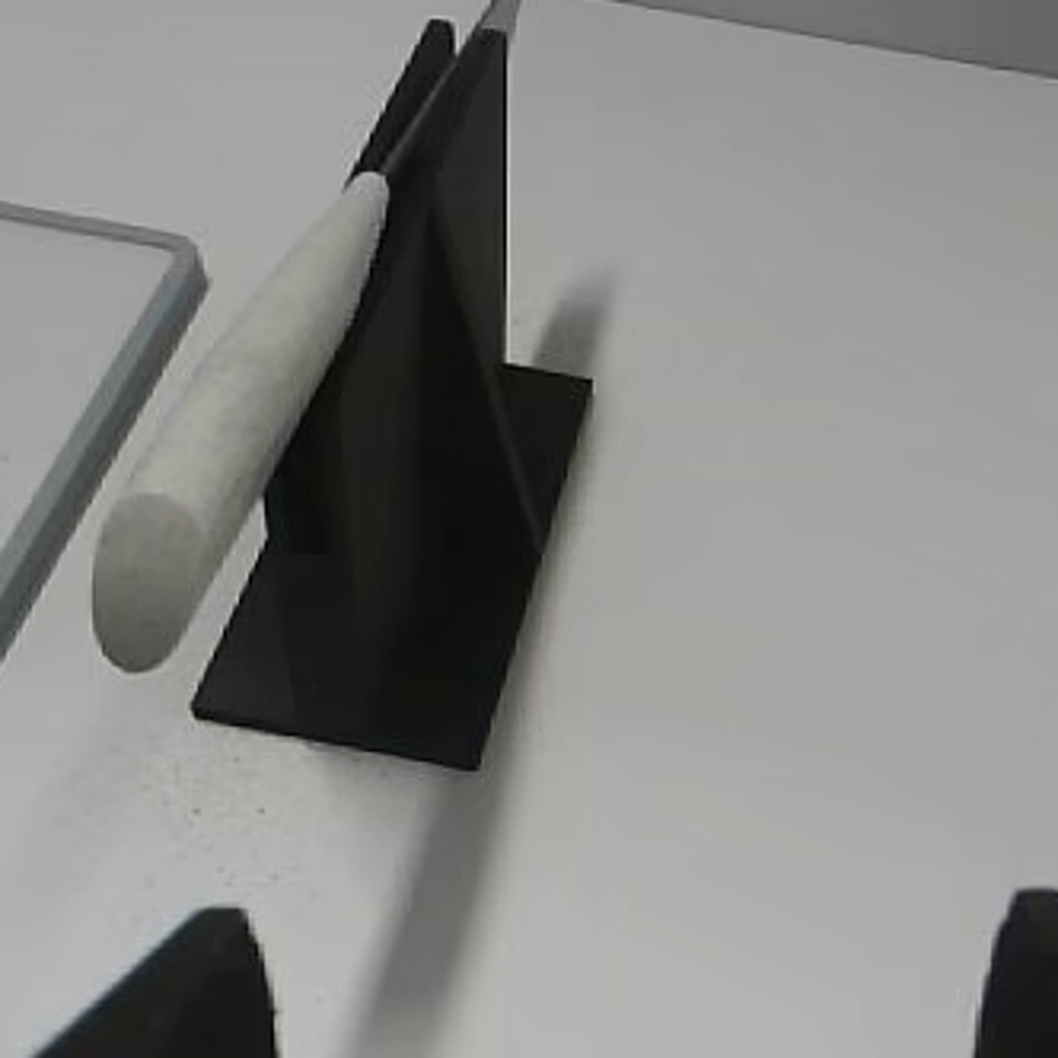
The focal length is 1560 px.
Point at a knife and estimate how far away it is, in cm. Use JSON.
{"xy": [234, 390], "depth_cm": 28.1}
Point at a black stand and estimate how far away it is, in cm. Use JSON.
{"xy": [409, 476], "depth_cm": 39.5}
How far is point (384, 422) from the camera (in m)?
0.36
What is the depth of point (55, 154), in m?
0.55
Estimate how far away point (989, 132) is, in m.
0.61
